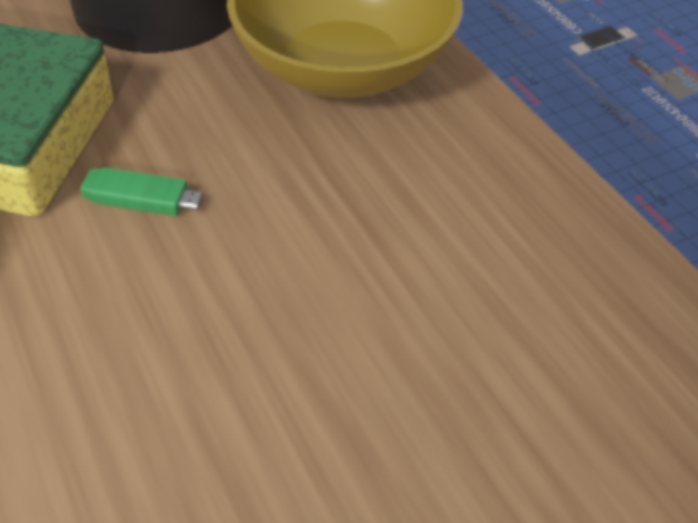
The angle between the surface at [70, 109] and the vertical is 1°.
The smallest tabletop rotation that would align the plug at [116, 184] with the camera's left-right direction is 10°.
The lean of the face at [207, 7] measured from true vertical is 2°.
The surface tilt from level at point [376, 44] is 0°.
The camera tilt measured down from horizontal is 50°.
